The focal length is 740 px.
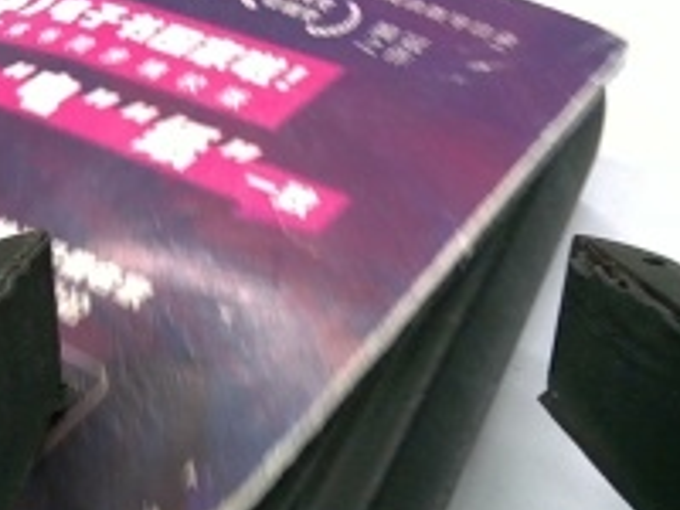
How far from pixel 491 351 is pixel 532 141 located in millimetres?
44

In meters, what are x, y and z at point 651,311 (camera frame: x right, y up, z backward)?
(0.033, -0.006, -0.083)

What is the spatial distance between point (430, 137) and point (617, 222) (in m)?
0.064

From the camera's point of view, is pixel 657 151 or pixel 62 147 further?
pixel 657 151

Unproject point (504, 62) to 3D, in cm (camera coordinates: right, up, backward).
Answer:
(3.4, 4.1, -16.4)

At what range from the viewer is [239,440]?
103mm

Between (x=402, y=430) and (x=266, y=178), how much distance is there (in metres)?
0.053

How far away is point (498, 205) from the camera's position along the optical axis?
136 millimetres

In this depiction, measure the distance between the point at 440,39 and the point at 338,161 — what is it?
0.047 metres

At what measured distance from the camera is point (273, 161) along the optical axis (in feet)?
0.454

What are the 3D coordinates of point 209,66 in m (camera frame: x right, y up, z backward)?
(-0.028, 0.040, -0.156)

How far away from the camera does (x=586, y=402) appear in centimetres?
9.6

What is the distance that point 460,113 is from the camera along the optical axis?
15.1 centimetres

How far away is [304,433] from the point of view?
0.104 meters

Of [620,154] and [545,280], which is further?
[620,154]

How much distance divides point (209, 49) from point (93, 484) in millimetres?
105

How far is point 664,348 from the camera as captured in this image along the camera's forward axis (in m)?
0.081

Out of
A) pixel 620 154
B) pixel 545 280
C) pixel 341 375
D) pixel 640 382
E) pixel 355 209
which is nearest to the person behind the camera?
pixel 640 382

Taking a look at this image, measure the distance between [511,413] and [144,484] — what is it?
0.089 metres

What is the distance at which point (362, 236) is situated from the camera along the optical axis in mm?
128

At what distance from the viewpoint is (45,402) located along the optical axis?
0.278ft

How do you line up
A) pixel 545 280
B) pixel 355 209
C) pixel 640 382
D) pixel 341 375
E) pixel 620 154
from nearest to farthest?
pixel 640 382 → pixel 341 375 → pixel 355 209 → pixel 545 280 → pixel 620 154

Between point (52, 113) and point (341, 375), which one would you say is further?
point (52, 113)
